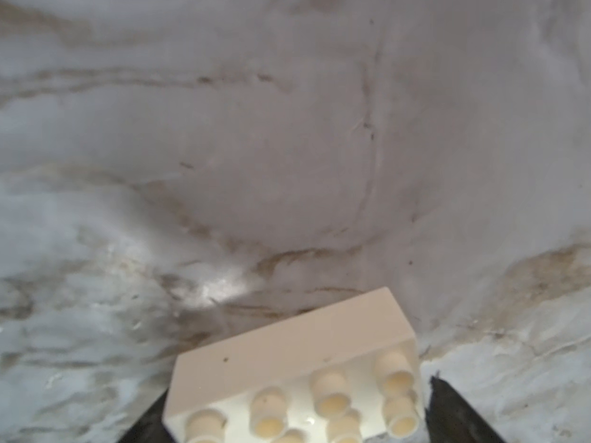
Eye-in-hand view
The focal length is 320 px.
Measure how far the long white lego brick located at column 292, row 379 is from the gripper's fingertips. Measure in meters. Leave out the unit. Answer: 0.028
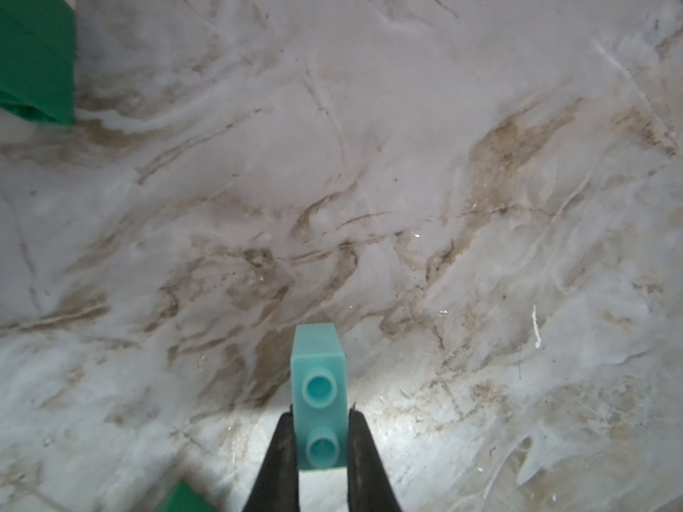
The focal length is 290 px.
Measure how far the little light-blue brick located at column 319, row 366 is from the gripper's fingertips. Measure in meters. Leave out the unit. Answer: 0.026
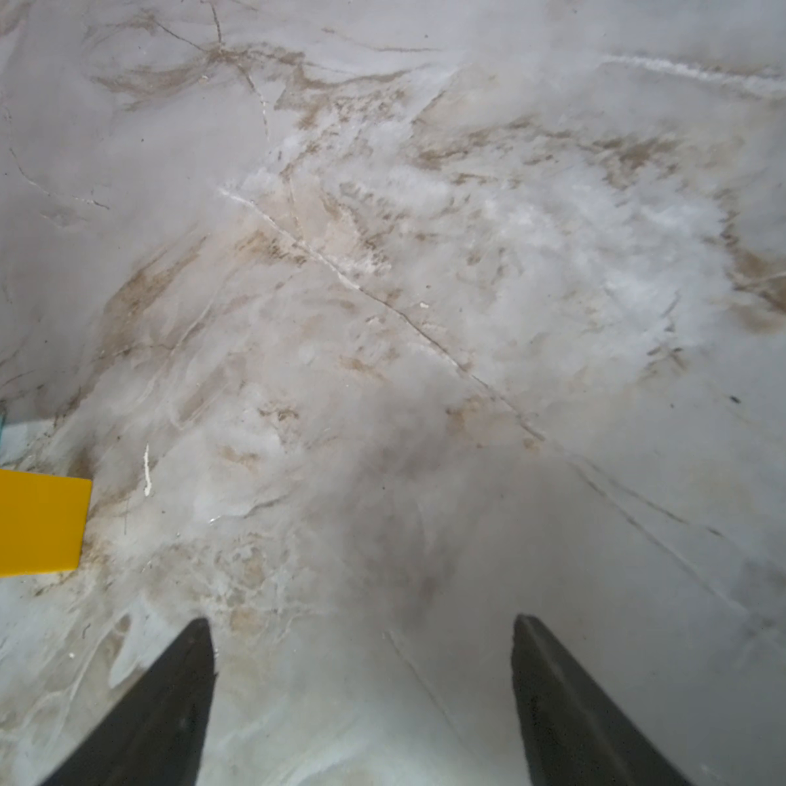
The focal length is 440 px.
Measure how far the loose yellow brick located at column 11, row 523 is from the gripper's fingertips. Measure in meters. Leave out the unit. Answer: 0.126
